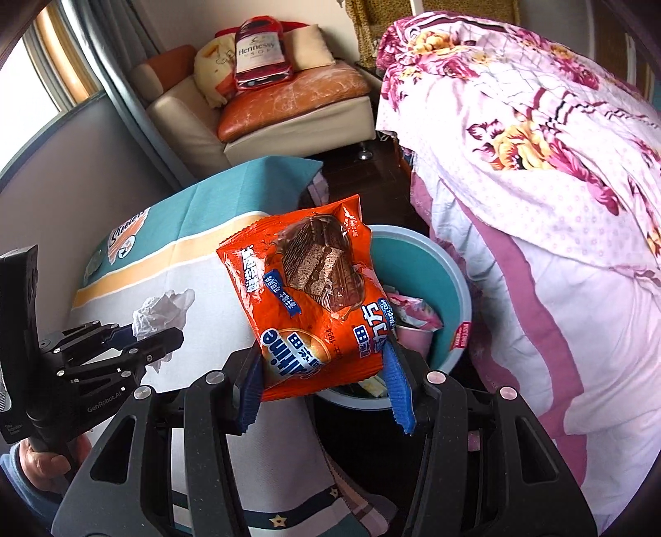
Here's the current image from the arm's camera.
Query: Which way in the image should the white tissue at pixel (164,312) be dragged so it ends up nearer the crinkly orange foil snack wrapper, right or left?
A: left
B: right
Result: B
Query: To drag the white tissue away from the centre of the photo, which way should it be pulled, left or right?
A: right
B: left
Result: B
